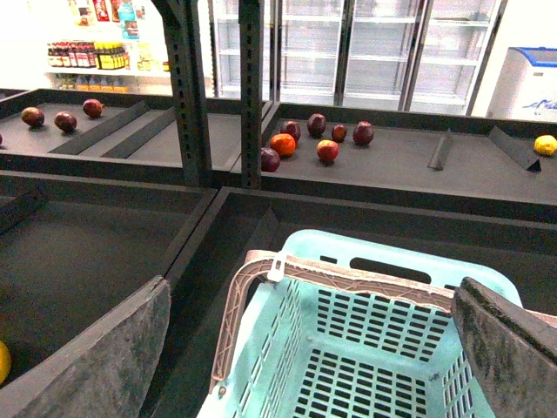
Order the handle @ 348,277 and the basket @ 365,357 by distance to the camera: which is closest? handle
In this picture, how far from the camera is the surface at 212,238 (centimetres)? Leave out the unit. 75.3
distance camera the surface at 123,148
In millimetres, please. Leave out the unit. 1208
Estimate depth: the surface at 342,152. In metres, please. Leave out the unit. 1.304
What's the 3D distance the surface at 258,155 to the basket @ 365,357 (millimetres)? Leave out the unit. 498
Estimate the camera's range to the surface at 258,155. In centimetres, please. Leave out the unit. 82.7
